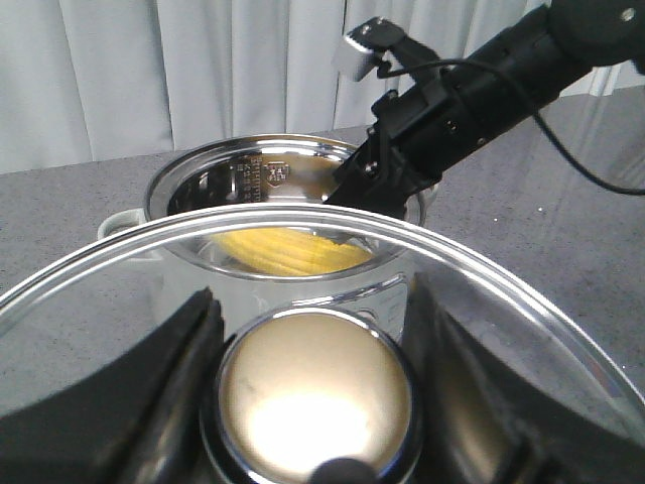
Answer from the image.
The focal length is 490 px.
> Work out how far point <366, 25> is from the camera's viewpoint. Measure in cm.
33.5 cm
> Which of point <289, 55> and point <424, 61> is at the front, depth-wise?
Point <424, 61>
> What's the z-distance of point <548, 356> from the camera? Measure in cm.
16.5 cm
